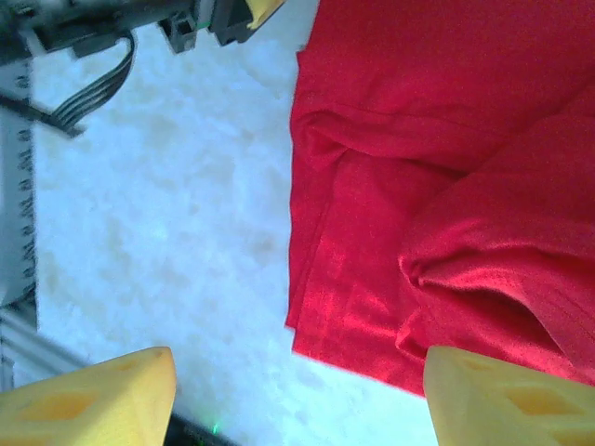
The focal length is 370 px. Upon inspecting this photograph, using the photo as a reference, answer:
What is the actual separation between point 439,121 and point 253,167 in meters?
0.132

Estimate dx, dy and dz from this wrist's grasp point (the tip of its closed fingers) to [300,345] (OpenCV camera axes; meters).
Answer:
(0.002, 0.054, 0.184)

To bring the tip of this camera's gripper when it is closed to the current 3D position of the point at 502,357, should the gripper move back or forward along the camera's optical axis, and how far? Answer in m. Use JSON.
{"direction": "forward", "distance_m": 0.077}

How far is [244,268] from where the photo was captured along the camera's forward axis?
294 millimetres

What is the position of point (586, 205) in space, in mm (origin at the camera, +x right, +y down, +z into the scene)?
(136, -10, 170)

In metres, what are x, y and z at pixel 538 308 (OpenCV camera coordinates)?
(0.105, 0.036, 0.157)

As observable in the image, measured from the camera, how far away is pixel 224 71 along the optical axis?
26.7 cm

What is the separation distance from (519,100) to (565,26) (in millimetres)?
38

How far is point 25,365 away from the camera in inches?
17.72

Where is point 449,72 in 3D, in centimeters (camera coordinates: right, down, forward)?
(8.5, -8.7, 20.3)

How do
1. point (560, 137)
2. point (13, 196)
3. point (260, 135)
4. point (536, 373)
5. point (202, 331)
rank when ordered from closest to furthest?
point (536, 373) < point (560, 137) < point (260, 135) < point (202, 331) < point (13, 196)

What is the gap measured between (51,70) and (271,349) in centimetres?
32.5

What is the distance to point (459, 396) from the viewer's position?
0.248 feet

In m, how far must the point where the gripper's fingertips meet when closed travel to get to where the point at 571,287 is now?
0.125

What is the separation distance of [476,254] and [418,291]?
0.116 feet

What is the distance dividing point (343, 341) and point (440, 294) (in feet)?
0.329

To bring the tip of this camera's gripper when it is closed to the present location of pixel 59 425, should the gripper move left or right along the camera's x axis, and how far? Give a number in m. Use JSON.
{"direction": "left", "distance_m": 0.039}

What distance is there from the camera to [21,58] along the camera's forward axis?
0.125 metres

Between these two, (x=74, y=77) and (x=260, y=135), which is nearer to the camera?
(x=260, y=135)

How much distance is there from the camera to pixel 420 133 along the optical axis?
0.701ft

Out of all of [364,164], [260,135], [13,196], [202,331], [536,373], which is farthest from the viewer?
[13,196]

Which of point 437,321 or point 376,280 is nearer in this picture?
point 437,321

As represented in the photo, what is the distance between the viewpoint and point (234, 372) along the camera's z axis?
318 mm

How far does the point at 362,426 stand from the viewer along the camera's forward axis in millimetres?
278

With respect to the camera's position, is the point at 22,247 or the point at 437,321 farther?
the point at 22,247

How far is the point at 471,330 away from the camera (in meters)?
0.175

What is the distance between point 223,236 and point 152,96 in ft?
0.424
